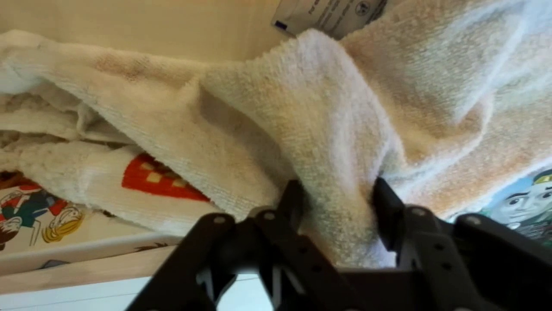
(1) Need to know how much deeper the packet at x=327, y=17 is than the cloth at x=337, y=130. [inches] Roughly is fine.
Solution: 2 inches
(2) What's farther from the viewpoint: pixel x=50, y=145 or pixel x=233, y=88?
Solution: pixel x=50, y=145
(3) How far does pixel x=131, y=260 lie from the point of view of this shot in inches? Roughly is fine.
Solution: 7 inches
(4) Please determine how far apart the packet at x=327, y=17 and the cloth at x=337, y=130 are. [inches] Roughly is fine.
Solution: 3 inches
